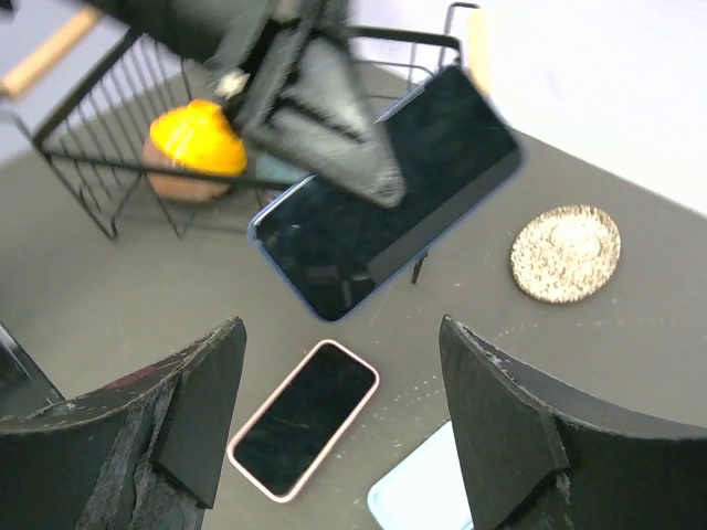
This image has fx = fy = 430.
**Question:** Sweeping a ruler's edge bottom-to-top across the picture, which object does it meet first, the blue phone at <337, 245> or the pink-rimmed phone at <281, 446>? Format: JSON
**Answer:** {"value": "the pink-rimmed phone"}

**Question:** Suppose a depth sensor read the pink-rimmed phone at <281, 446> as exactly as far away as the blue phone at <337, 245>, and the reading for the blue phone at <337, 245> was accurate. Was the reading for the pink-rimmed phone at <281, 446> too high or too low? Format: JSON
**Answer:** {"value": "too low"}

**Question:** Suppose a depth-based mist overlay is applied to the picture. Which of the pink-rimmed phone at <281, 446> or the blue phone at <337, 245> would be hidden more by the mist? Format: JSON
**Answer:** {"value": "the pink-rimmed phone"}

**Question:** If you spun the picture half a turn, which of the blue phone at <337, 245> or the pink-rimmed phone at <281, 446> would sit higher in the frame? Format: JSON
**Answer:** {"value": "the pink-rimmed phone"}

